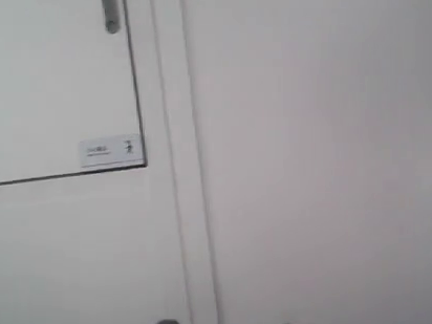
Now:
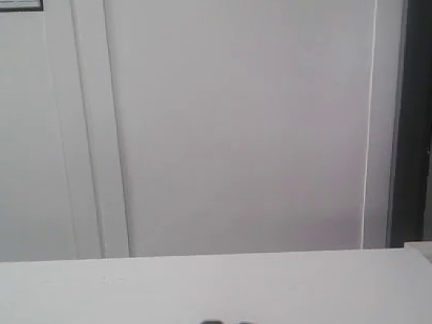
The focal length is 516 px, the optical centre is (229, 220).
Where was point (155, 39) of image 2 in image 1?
[245, 181]
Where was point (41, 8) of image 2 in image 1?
[145, 165]
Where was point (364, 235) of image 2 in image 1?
out of view
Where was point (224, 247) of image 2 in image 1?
out of view
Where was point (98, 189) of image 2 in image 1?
[196, 320]
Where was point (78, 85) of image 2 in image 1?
[177, 227]
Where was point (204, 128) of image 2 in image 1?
[295, 258]
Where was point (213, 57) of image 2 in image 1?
[299, 192]
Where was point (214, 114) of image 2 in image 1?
[303, 244]
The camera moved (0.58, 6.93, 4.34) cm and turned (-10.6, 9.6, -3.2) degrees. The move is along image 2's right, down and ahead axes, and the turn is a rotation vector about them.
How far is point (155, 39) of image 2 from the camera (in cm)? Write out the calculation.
In image 1: (245, 181)
Lens distortion: small
Corrected for the turn = (245, 181) rotated by (10.6, -9.6, 3.2) degrees = (162, 80)
Shift in y = 80 - 39 = 41 px
Pixels from centre = 80 - 220 = -140 px
Depth = (focal length * move down - pixels from centre * move ahead) / shift = (516 * 6.93 - (-140) * 4.34) / 41 = (3575.88 - (-607.6)) / 41 = 4183.48 / 41 = 102.0 cm
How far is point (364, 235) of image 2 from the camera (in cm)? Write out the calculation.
In image 1: out of view, so can't triangulate
Estimated depth ~ 117.5 cm
